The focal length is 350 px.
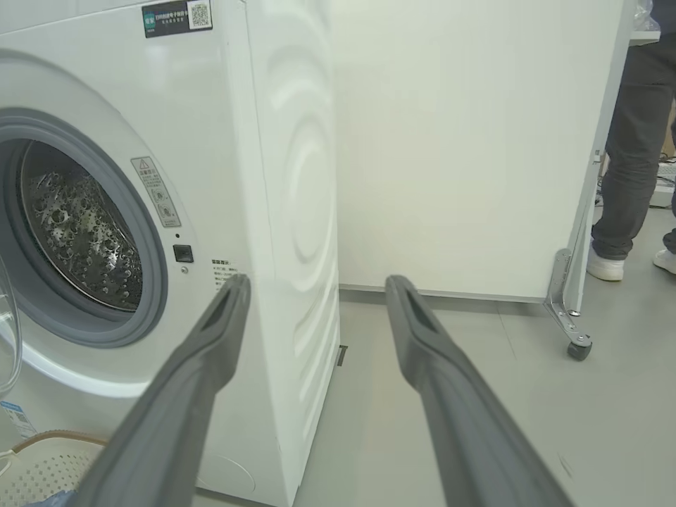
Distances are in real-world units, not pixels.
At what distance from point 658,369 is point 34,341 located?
1.304m

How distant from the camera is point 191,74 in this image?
0.924 feet

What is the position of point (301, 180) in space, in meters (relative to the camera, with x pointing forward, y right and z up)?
(0.492, -0.054, 0.104)

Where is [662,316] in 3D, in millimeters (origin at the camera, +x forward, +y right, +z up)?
(1048, 943, -184)

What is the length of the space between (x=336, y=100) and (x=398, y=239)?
1.301 feet

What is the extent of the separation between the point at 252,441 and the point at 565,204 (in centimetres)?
89.5

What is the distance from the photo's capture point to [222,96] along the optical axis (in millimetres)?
286

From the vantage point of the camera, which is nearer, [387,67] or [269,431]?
[269,431]

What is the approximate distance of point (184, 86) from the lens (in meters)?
0.287

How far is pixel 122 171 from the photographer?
0.345 metres

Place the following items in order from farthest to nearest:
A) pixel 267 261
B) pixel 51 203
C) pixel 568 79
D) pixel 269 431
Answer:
pixel 568 79 > pixel 51 203 > pixel 269 431 > pixel 267 261

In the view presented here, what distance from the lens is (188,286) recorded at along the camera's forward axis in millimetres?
393

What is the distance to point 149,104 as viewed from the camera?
29.8 cm

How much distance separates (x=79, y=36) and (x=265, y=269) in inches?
10.44

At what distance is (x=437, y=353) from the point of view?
0.282 ft

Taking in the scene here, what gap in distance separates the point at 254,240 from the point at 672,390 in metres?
0.986

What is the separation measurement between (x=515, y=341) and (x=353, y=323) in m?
0.442

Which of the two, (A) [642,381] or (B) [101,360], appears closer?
(B) [101,360]

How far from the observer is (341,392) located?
30.88 inches

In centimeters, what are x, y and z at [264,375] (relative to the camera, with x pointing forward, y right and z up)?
(40.1, -9.0, -14.7)

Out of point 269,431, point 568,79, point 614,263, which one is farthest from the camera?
point 614,263

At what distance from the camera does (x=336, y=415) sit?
722mm

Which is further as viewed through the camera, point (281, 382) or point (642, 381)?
point (642, 381)
